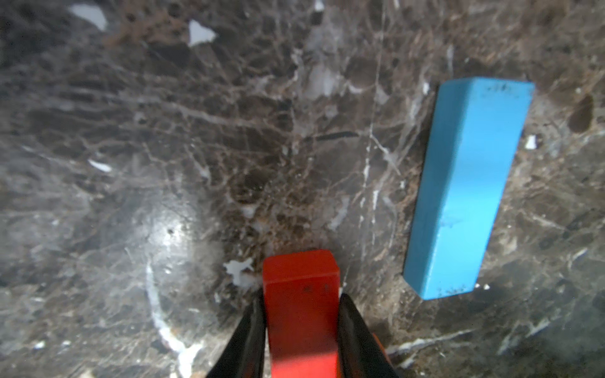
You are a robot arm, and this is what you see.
Quick one: depth of the spot at pixel (256, 197) (meters)? Return JSON.
Answer:
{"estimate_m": 0.08}
I want to know how far the spot at pixel (292, 54) is from the camera. Measure in meters. Return JSON.
Answer:
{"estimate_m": 0.07}
Using depth, how far is the spot at pixel (536, 210) from the spot at pixel (60, 257) (meters)? Return JSON.
Answer:
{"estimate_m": 0.22}
What's the distance from my viewpoint to the spot at pixel (218, 315) (meters)? Return JSON.
Answer:
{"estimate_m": 0.09}
Estimate the distance between the camera and the spot at pixel (231, 161). Measure in meters. Return JSON.
Answer:
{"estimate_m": 0.08}
